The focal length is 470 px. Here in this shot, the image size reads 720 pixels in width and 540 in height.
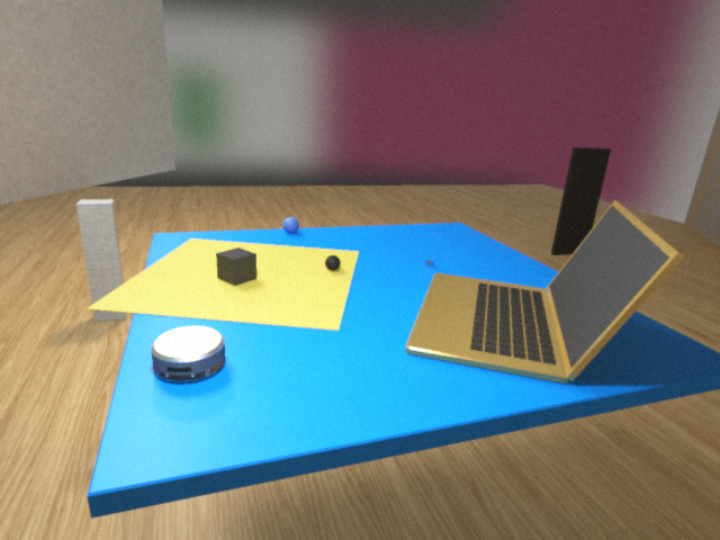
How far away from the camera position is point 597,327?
584 millimetres

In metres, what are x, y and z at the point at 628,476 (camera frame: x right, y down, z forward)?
(0.794, 0.611, 1.381)

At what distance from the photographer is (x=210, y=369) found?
0.560 m

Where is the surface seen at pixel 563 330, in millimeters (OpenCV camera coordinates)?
(297, 88, 684)

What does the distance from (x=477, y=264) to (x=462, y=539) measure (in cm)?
68.9

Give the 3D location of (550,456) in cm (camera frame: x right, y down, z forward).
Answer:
(58.9, 57.6, 144.3)

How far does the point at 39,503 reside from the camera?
3.876 feet

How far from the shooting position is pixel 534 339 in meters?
0.677

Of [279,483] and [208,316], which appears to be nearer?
[208,316]

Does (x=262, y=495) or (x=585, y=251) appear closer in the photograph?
(x=585, y=251)

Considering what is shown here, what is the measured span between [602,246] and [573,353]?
20.9 cm

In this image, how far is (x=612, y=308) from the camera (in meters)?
0.576

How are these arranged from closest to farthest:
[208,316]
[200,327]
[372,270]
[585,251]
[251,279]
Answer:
[200,327], [208,316], [585,251], [251,279], [372,270]

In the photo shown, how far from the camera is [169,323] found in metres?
0.688

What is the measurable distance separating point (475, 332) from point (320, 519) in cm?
78.2

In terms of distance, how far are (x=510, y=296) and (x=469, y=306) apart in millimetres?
99

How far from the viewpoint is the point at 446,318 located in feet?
2.383

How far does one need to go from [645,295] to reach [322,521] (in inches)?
38.57

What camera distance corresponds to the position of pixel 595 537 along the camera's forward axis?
1.178 meters

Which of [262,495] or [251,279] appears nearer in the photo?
[251,279]

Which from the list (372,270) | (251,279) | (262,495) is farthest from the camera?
(262,495)

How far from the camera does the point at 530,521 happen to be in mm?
1212

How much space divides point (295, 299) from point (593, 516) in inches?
41.18
